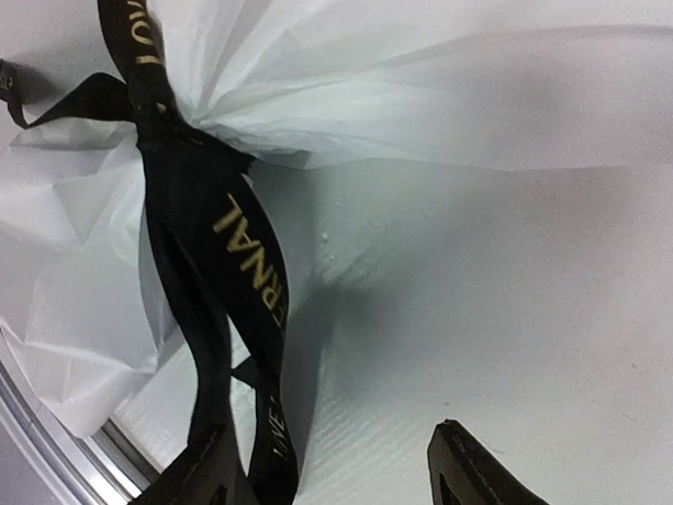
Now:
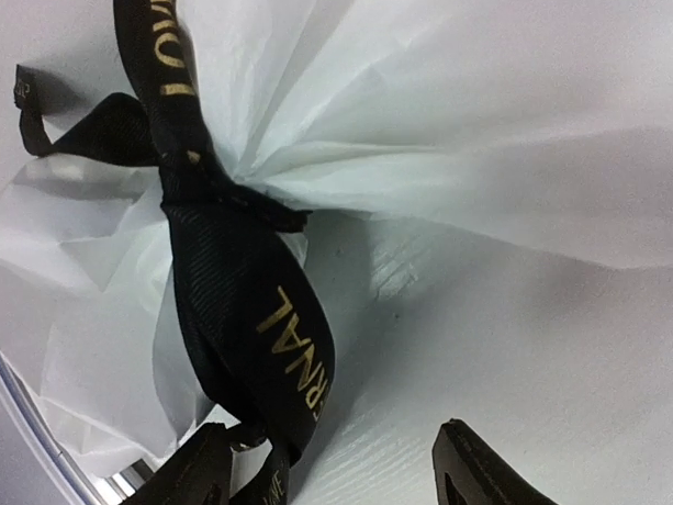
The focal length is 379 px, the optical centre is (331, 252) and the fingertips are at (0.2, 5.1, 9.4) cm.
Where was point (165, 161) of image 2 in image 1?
[140, 112]
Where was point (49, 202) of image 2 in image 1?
[43, 155]
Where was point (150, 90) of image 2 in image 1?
[128, 59]
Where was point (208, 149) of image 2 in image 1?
[171, 105]
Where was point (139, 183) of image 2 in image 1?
[117, 139]
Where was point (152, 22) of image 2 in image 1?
[128, 13]
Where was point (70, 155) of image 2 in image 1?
[60, 119]
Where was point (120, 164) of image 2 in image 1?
[102, 119]
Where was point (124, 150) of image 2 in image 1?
[105, 110]
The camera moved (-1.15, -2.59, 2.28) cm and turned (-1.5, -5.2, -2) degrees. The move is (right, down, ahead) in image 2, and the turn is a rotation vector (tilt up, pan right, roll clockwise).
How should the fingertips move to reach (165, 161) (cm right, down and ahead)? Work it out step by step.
In image 1: (140, 112)
Lens distortion: too large to triangulate
Depth by eye ≈ 7.7 cm
Right of the camera ≈ -3.7 cm
Down from the camera ≈ -2.0 cm
Offset = (right, down, depth) - fingertips = (-3.7, -2.0, 7.7) - (0.2, 5.1, 9.4) = (-3.9, -7.1, -1.7) cm
Is that point where the fingertips would close? no
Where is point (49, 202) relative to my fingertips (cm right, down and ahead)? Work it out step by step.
In image 1: (43, 155)
Lens distortion: too large to triangulate
Depth by eye ≈ 8.5 cm
Right of the camera ≈ -7.8 cm
Down from the camera ≈ -1.4 cm
Offset = (right, down, depth) - fingertips = (-7.8, -1.4, 8.5) - (0.2, 5.1, 9.4) = (-8.0, -6.5, -0.9) cm
Is that point where the fingertips would close? no
